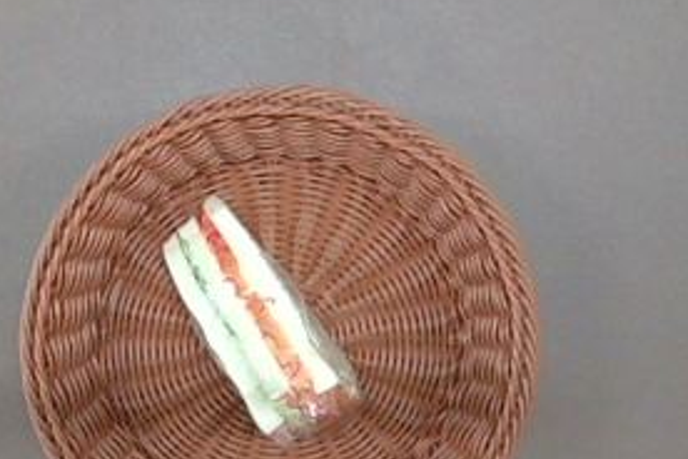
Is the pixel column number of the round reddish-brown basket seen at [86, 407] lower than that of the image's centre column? Yes.
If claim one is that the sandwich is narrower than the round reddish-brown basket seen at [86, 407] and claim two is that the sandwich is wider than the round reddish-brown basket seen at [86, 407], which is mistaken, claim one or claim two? Claim two.
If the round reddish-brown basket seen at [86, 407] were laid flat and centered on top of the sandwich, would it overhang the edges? Yes.
